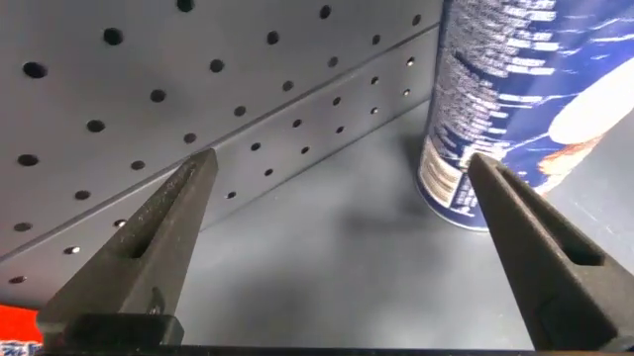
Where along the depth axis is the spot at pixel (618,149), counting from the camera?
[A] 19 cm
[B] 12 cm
[A]
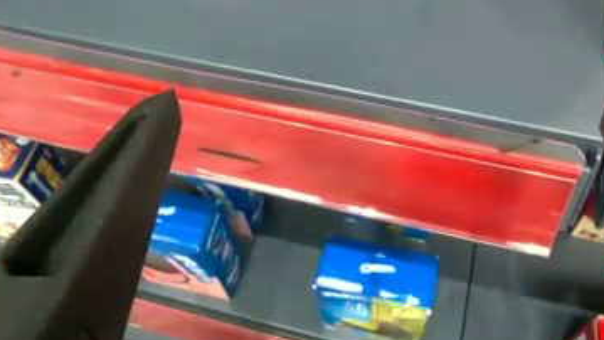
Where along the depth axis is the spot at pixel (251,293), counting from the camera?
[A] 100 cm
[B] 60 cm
[B]
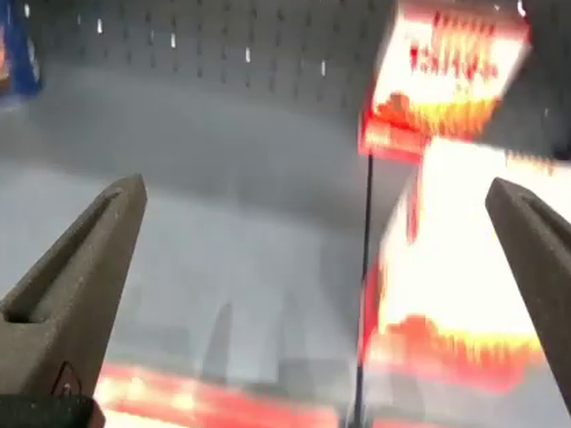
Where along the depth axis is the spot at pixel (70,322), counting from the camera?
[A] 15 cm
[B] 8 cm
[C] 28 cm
[B]
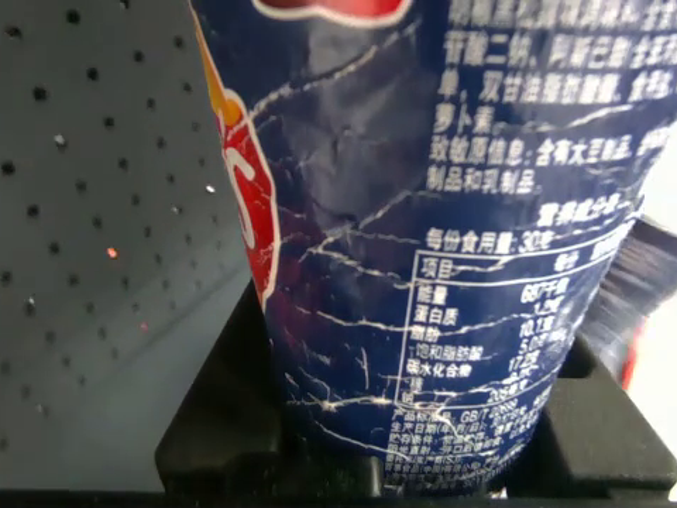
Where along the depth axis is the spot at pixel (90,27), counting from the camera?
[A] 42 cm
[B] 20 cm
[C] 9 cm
[B]
